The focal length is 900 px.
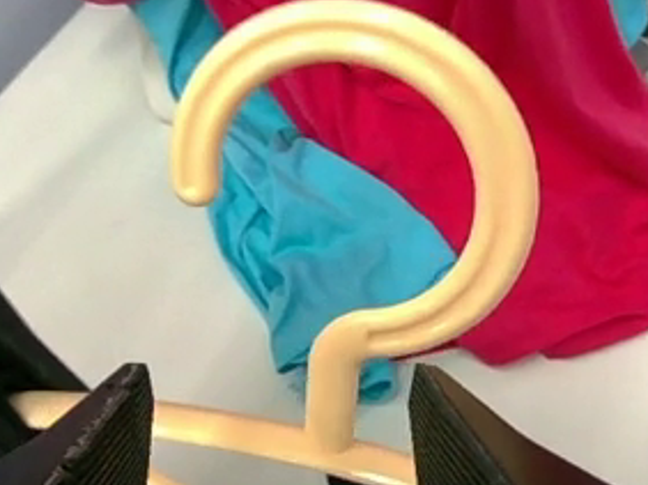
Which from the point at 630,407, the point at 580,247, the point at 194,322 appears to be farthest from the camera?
the point at 194,322

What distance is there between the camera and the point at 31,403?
20.5 centimetres

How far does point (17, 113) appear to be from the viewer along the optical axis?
82.1 cm

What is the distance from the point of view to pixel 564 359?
0.560 meters

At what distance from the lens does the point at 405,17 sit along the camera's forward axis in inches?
5.43

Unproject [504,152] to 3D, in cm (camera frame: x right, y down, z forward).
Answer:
(2.8, -1.4, 14.0)

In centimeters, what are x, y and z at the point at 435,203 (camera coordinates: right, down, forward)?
(7.2, -2.5, 58.9)

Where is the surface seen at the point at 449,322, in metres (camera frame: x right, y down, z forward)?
(0.021, 0.014, 0.155)

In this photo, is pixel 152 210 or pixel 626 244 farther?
pixel 152 210

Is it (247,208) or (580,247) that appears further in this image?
(247,208)

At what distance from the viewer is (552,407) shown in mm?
544

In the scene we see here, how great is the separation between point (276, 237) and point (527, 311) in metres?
0.173

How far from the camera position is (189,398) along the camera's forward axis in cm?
60.3

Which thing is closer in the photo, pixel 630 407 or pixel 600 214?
pixel 630 407

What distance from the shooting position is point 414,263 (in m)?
0.574

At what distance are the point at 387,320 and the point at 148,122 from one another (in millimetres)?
644

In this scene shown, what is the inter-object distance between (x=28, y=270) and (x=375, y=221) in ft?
0.954

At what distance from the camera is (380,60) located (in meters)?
0.141

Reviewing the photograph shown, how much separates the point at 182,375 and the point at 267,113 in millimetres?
201

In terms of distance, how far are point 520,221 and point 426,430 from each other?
0.121 feet

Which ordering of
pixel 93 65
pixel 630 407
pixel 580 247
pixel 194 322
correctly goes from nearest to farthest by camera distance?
pixel 630 407, pixel 580 247, pixel 194 322, pixel 93 65

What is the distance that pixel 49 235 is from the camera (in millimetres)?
722

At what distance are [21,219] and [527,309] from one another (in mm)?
421
